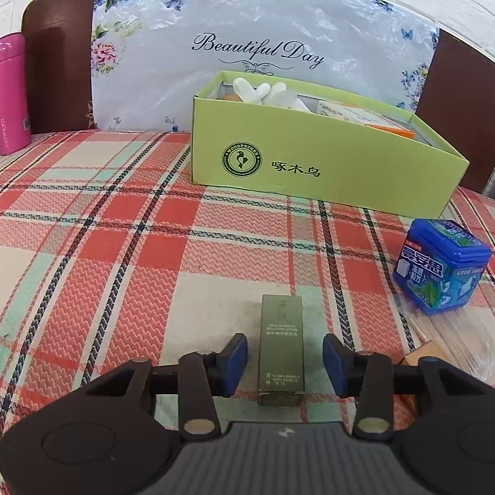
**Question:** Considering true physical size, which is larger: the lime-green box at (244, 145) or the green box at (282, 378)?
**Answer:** the lime-green box

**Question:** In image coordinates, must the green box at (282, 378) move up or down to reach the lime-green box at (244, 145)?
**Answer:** up

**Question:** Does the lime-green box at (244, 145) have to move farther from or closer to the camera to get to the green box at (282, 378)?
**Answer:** closer

